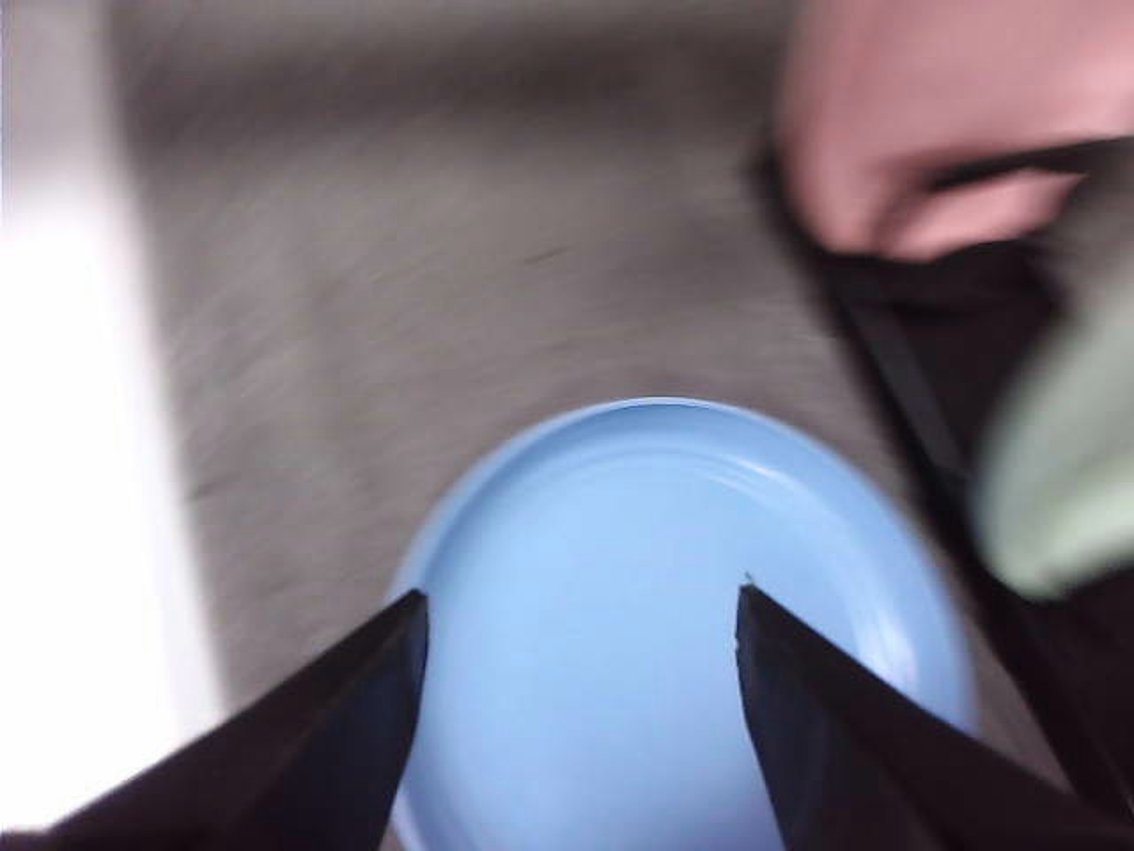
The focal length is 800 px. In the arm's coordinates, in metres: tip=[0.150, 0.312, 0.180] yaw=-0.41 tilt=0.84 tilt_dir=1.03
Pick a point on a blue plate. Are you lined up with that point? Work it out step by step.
Blue plate: pixel (580, 566)
Spot straight below the gripper: (506, 721)
Offset right in the picture ≈ 0.022 m
Offset up in the picture ≈ 0.051 m
Picture right, in the arm's axes = (cos(yaw), sin(yaw)) = (cos(-0.41), sin(-0.41)) = (0.917, -0.399)
Picture up, in the arm's axes = (-sin(yaw), cos(yaw)) = (0.399, 0.917)
Move = offset right · picture right + offset up · picture up = 0.022 · (0.917, -0.399) + 0.051 · (0.399, 0.917) = (0.041, 0.038) m
New position = tip + move = (0.150, 0.312) + (0.041, 0.038) = (0.191, 0.350) m
Distance to move = √(0.041² + 0.038²) = 0.056 m
Lined up (within 0.02 m)? 0.056 ≥ 0.02, so no
